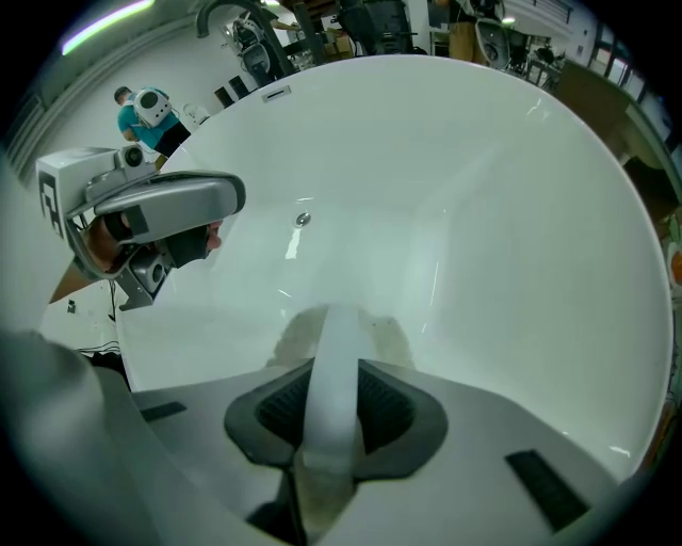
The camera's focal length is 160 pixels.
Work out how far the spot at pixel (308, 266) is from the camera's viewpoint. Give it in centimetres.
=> 55.4 centimetres.
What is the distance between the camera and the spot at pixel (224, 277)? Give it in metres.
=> 0.650 metres.
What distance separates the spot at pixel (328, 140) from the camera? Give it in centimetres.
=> 39.1 centimetres.
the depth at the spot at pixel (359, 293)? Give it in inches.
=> 18.8 inches.
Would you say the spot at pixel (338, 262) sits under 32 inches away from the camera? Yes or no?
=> Yes.
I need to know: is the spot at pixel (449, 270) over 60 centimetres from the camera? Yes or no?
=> No.
